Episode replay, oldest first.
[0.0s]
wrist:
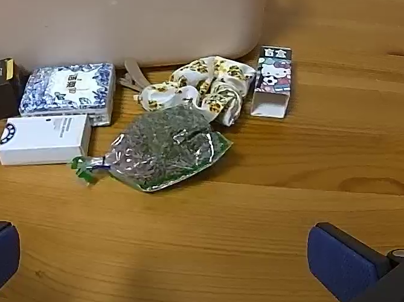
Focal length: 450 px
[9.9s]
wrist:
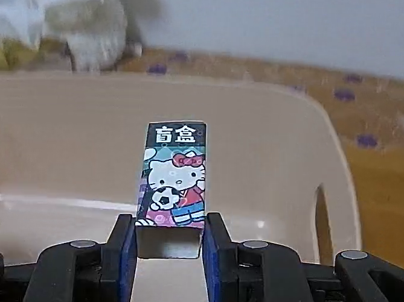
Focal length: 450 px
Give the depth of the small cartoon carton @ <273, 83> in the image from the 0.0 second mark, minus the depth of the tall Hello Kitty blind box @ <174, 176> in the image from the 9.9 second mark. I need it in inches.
5.9 inches
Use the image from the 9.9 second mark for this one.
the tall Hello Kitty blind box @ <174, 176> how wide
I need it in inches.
About 0.8 inches
